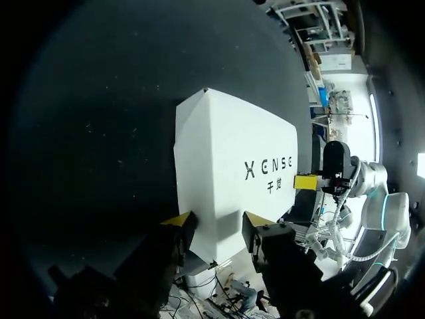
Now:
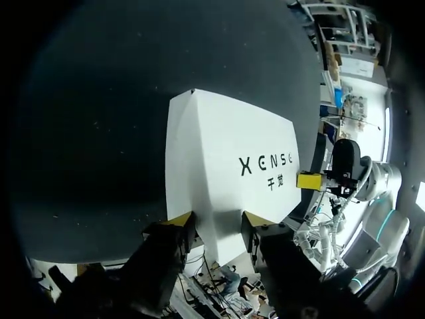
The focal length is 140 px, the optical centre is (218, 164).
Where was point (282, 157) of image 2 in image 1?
moved
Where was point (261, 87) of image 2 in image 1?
[258, 90]
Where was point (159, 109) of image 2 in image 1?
[164, 114]
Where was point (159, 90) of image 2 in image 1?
[163, 95]
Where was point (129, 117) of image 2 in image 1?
[130, 122]
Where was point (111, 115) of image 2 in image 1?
[109, 120]
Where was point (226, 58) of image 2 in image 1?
[223, 62]
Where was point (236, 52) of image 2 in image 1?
[230, 57]
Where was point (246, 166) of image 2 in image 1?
moved
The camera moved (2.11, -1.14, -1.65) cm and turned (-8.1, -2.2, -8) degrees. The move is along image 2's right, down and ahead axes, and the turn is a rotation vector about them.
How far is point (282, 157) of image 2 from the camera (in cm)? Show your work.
Same point in image 1: it moved, so can't triangulate
Depth by eye ≈ 17.2 cm
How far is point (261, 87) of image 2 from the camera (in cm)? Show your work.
Same point in image 1: (258, 90)
Lens distortion: too large to triangulate
Depth by eye ≈ 20.2 cm
